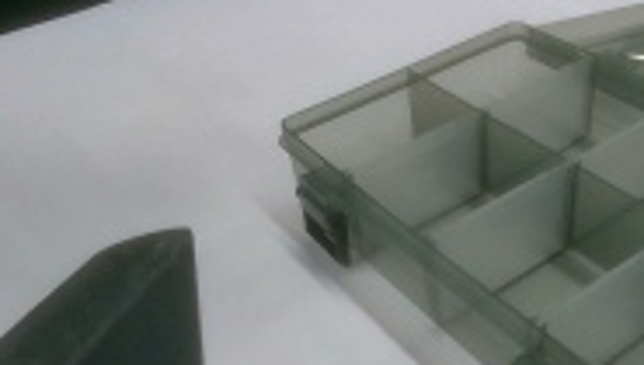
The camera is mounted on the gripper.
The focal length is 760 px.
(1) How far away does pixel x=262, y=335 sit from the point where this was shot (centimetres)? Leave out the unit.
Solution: 26.9
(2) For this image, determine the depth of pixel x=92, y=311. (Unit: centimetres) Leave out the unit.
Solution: 6.5
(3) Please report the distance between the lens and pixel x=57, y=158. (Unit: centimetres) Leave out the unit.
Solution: 39.0
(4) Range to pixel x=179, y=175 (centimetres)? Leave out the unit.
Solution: 36.2
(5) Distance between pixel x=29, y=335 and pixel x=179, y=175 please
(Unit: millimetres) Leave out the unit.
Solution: 305
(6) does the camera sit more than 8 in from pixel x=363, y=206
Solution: yes
